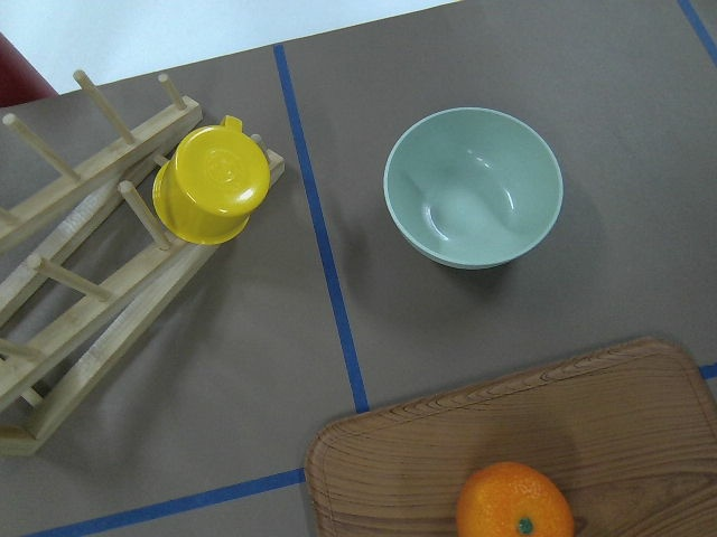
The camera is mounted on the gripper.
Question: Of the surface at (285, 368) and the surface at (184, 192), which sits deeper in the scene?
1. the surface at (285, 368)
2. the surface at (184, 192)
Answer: 1

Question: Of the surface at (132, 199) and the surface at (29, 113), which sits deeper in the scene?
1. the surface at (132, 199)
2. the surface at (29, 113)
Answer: 2

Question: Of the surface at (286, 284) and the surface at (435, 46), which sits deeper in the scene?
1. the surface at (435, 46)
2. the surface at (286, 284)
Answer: 1

